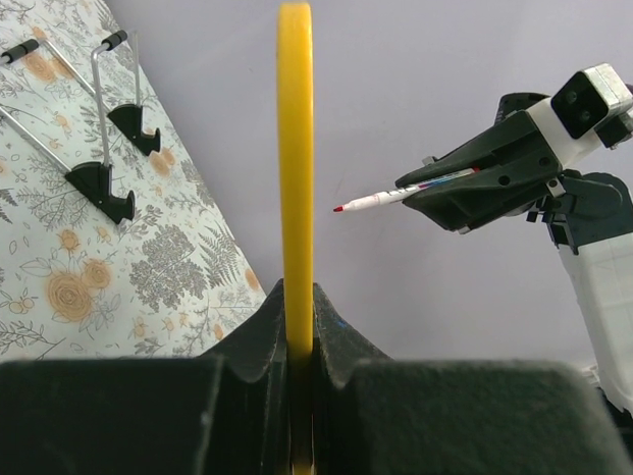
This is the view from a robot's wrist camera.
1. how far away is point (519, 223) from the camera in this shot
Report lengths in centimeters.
roughly 67.9 cm
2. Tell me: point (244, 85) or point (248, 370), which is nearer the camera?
point (248, 370)
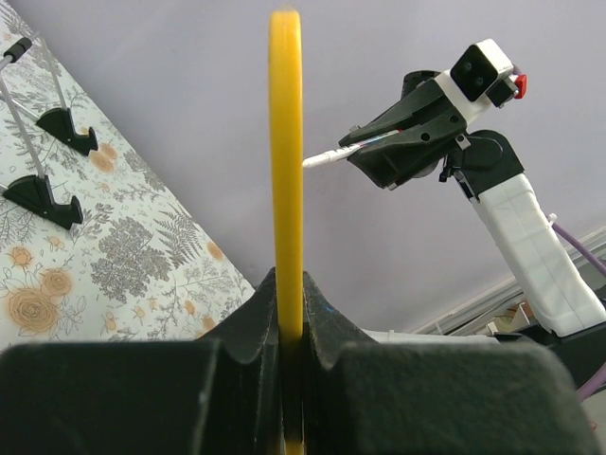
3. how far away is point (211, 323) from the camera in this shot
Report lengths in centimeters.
roughly 54.1 cm
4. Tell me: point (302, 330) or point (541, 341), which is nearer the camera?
point (302, 330)
